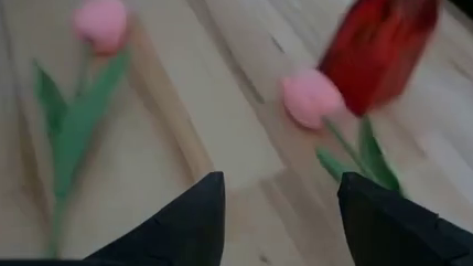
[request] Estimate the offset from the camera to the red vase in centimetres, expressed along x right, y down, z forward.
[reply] (7.7, -4.6, 22.4)
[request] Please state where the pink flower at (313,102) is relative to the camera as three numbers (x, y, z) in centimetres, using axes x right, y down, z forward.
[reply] (4.0, -1.5, 23.2)
